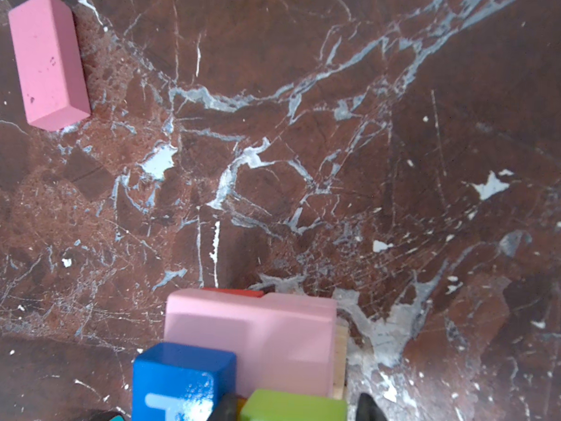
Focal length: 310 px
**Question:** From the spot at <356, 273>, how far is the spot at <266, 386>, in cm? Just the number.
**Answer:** 6.1

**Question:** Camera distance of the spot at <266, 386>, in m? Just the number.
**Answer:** 0.103

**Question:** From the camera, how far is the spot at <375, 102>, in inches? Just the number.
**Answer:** 5.6

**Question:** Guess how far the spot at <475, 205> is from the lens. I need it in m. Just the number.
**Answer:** 0.129

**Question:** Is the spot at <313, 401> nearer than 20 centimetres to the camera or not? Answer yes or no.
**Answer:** yes

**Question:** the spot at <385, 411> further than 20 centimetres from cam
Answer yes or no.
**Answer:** no

